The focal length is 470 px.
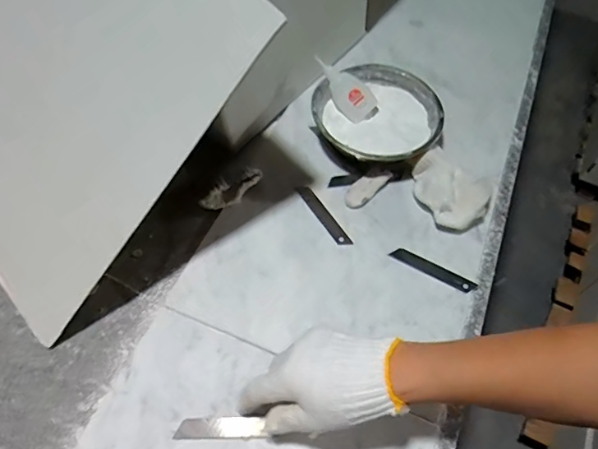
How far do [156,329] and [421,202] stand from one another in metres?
0.337

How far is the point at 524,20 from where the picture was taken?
858 millimetres

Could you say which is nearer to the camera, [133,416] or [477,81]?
[133,416]

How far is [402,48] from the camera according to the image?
748 mm

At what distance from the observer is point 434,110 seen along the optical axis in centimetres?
61.5

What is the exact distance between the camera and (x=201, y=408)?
45.1cm

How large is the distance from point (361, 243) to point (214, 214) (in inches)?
7.04

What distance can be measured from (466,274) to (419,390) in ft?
0.749

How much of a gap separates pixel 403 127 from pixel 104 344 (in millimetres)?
436

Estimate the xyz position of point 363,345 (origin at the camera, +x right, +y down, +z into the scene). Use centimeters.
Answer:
(5.1, 9.5, 36.6)

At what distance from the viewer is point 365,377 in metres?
0.346

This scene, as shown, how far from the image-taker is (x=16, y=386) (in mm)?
467

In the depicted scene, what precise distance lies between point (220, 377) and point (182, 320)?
0.076 m

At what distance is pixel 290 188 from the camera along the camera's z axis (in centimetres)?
59.6

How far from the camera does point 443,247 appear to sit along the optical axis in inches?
21.67

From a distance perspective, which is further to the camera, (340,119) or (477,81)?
(477,81)

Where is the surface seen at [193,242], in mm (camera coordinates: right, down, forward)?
(-124, 21, 558)

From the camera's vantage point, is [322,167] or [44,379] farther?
[322,167]

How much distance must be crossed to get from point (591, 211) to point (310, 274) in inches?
54.32

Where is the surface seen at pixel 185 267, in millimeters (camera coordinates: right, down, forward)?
(-127, 48, 533)

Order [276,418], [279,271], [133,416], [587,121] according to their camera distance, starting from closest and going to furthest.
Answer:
[276,418] → [133,416] → [279,271] → [587,121]

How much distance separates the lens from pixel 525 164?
1.851 meters

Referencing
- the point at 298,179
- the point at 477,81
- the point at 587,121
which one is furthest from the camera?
the point at 587,121
